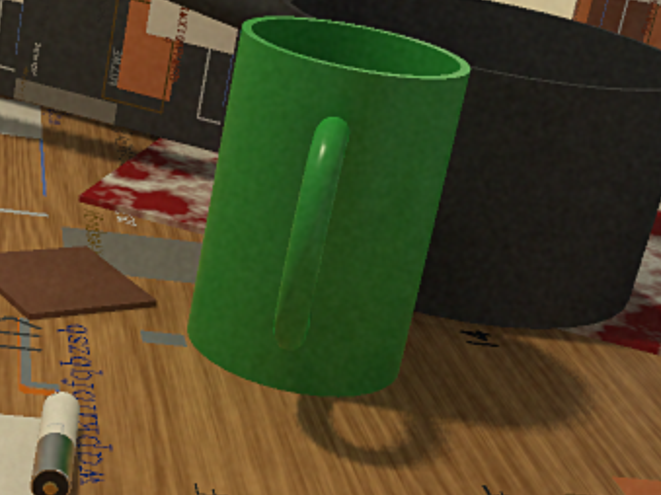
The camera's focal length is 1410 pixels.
Find the depth of the mug at (x=367, y=209). Report lengths in centimetres. Leave out the unit. -> 43.6
If I'm looking through this camera, how far away is the pot at (x=519, y=147) in centimetres? Leave out the unit. -> 51.2
the tile at (x=59, y=281) or the battery at (x=55, y=449) nearer to camera -> battery
Checking: how far is pixel (x=348, y=180) from my camera right now in centimetres? Leave out the unit. -> 43.1
From where the camera stands, is pixel (x=564, y=250) or pixel (x=84, y=470) closer? -> pixel (x=84, y=470)
i need the depth for pixel (x=344, y=308)
Report lengths in centimetres. Leave out the unit. -> 44.7
How long would a straight line from the mug at (x=367, y=209) to the pot at (x=519, y=147) be in centimetres? Leave out the unit. -> 9.7
